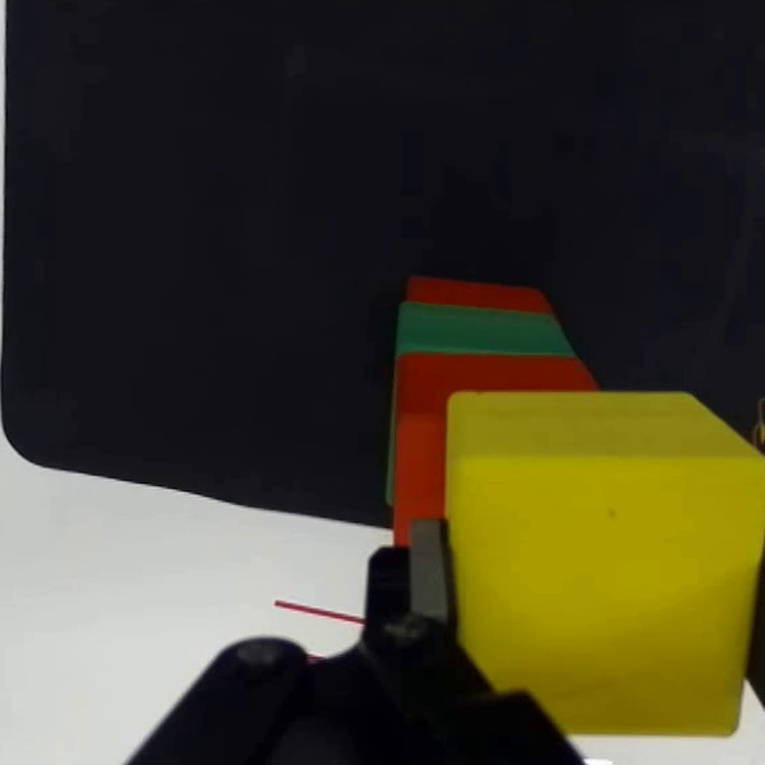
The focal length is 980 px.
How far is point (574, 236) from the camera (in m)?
0.353
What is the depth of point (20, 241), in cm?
35.3
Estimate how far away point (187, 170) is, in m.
0.343
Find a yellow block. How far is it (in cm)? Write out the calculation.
Pixel: (605, 482)
Edge pixels: (454, 562), (758, 562)
Size in pixels = 758 − 454 = 304 px
Physical size ≈ 4.8 cm
Depth = focal length × physical size ÷ size in pixels = 980 × 4.8 ÷ 304 = 15.5 cm
